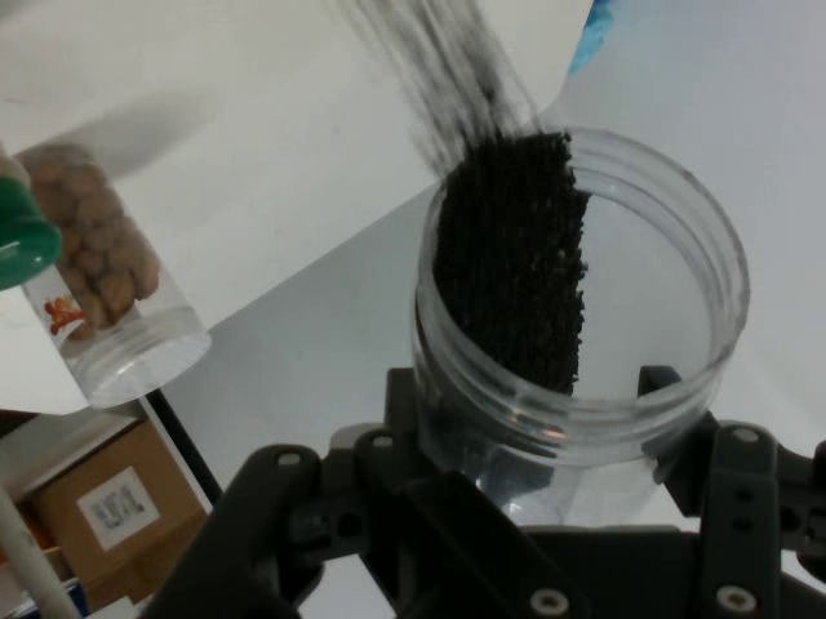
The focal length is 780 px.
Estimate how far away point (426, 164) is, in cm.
74.4
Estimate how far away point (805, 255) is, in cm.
90.9
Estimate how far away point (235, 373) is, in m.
1.06
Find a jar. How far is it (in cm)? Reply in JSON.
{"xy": [124, 329], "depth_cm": 36.6}
